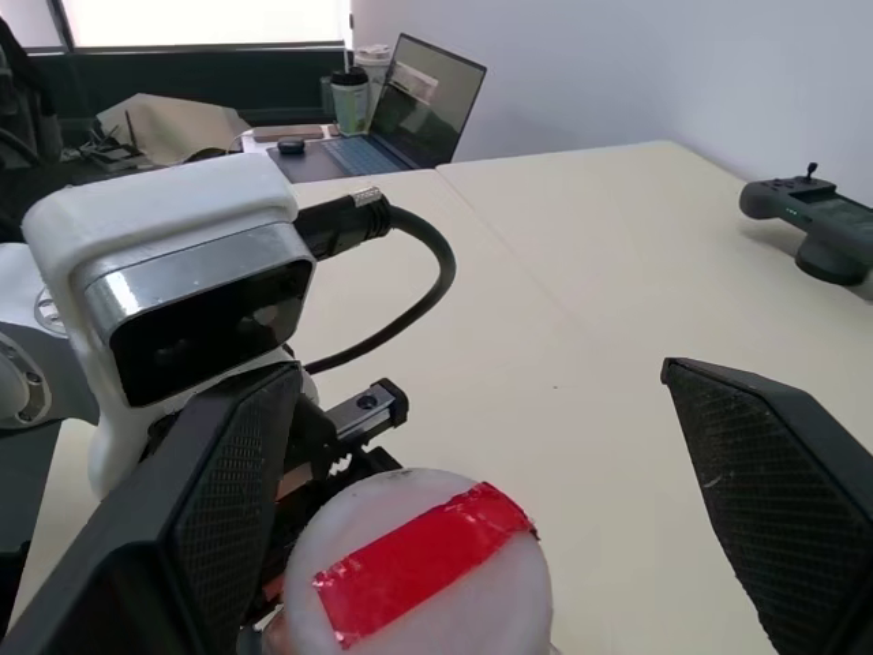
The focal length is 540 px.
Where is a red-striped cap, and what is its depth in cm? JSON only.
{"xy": [416, 575], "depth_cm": 8.8}
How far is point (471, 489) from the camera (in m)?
0.10
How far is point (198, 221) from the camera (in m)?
0.10
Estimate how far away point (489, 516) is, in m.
0.10
